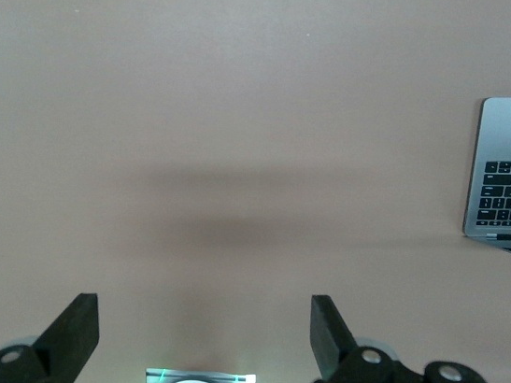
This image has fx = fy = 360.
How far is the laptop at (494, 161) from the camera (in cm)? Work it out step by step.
Actual size ≈ 22.6 cm
Opposite edges: (494, 97), (494, 246)
Size in pixels = 246 - 97 = 149 px
Depth = focal length * actual size / size in pixels = 360 * 22.6 / 149 = 54.6 cm
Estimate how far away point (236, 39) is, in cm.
50.8
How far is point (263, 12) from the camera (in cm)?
49.9
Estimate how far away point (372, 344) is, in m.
0.60
